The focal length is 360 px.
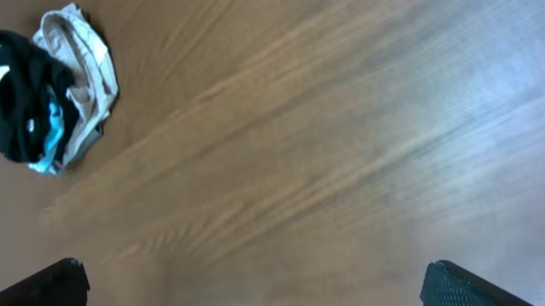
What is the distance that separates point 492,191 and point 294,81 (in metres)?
0.216

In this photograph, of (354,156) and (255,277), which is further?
(255,277)

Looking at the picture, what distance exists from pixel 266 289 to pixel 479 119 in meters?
0.297

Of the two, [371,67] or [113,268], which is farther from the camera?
[113,268]

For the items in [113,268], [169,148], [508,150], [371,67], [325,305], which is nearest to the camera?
[508,150]

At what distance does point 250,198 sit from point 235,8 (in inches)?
9.56

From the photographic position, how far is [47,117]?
60.3cm

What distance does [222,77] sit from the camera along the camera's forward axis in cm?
47.4

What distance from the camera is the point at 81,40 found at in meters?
0.655

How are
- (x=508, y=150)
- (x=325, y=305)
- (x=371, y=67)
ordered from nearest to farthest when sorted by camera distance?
(x=508, y=150) < (x=371, y=67) < (x=325, y=305)

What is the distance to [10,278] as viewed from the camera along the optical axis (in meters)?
0.863

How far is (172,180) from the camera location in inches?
21.58

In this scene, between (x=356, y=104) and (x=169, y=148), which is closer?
(x=356, y=104)

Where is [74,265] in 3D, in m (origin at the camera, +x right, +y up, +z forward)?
(-0.049, -0.028, 0.088)

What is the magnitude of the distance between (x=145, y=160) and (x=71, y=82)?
0.681ft

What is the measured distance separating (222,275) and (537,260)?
13.70 inches

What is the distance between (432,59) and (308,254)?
0.234 meters

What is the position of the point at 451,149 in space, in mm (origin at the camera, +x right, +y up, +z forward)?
(151, 3, 313)

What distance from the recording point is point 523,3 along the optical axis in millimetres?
278

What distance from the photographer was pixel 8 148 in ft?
2.027

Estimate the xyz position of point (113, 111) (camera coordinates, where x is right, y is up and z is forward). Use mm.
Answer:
(-294, 76, 650)

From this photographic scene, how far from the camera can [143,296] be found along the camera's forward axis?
23.95 inches

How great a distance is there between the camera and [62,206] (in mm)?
799
